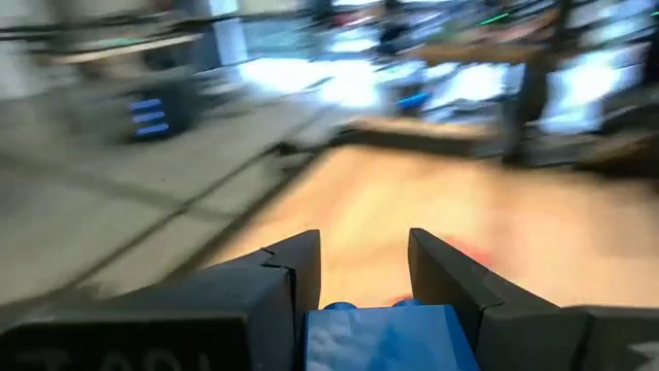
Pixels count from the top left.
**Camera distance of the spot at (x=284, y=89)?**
4.38 m

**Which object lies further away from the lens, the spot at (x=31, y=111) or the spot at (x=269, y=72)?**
the spot at (x=269, y=72)

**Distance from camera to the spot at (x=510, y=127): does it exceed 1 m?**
no

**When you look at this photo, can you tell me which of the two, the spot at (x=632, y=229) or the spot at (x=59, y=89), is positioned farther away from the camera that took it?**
the spot at (x=59, y=89)

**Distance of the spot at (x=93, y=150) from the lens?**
3.07 m

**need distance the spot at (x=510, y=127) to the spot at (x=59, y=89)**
4.15 m

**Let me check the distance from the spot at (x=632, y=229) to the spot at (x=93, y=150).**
3.74 m

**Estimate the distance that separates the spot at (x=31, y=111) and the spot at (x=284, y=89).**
2.68 m

